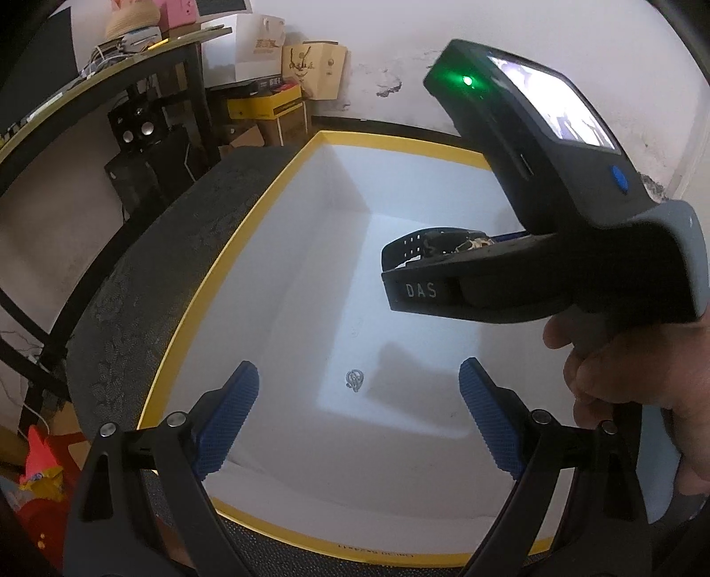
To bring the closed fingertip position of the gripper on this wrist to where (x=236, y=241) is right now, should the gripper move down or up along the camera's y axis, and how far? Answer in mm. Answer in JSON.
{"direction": "up", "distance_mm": 64}

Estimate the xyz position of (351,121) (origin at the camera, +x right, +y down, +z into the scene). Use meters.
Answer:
(-0.025, -0.992, 1.421)

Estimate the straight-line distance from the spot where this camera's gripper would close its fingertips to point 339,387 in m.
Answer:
0.090

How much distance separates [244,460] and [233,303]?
0.123 metres

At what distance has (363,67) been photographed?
3.702 ft

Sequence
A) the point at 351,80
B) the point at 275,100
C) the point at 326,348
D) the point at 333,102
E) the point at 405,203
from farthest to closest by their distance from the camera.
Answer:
the point at 333,102
the point at 351,80
the point at 275,100
the point at 405,203
the point at 326,348

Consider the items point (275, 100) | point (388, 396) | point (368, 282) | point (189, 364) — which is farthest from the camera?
point (275, 100)

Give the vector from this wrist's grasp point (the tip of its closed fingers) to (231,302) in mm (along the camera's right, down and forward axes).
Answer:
(-81, -25, 36)

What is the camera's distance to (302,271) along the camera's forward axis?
0.902 feet

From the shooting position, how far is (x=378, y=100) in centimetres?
127.4

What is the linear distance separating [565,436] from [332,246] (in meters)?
0.273

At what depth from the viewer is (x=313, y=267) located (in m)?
0.278

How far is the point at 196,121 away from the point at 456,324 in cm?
91.8

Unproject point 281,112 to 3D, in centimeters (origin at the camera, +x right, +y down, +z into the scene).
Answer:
(-33.2, -77.5, 100.1)

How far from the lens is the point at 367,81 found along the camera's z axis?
119.2cm

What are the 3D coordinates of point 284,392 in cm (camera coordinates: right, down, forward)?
(-5.8, 8.5, 20.4)

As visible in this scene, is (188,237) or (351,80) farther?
(351,80)

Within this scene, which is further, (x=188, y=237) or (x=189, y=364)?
(x=188, y=237)

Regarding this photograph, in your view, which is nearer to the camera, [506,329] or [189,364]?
[189,364]

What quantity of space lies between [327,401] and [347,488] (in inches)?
2.86

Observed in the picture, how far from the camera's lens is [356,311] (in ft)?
0.819

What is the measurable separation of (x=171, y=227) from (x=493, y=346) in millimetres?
438

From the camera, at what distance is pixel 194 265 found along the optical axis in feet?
0.937

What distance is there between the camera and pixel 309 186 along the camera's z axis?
0.839ft

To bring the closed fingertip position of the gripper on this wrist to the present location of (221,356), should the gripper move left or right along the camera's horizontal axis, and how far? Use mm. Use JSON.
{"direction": "left", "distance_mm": 89}

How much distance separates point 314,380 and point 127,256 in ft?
1.127

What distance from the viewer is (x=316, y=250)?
0.293 m
